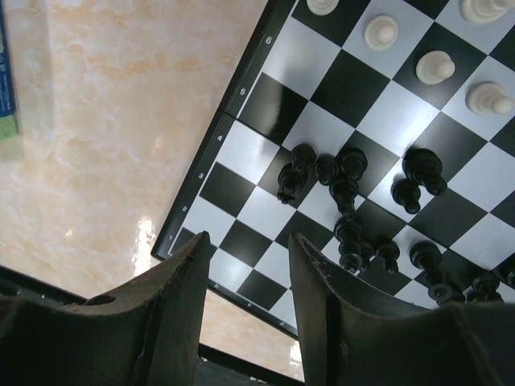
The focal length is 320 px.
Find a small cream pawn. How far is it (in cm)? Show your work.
Pixel: (381, 31)
Endpoints: (364, 32), (397, 32)
Size in pixels = 397 - 364 = 33 px
Physical size ≈ 1.6 cm
Depth = focal length * physical size / size in pixels = 320 * 1.6 / 33 = 15.5 cm
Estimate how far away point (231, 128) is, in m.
0.198
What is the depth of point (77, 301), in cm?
34.3
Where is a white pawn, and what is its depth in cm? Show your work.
Pixel: (435, 67)
Endpoints: (426, 54), (442, 81)
Size in pixels = sqrt((442 - 426)^2 + (81 - 54)^2) = 31 px
Physical size ≈ 1.6 cm
Depth = focal length * physical size / size in pixels = 320 * 1.6 / 31 = 16.5 cm
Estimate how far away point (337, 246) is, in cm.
21.7
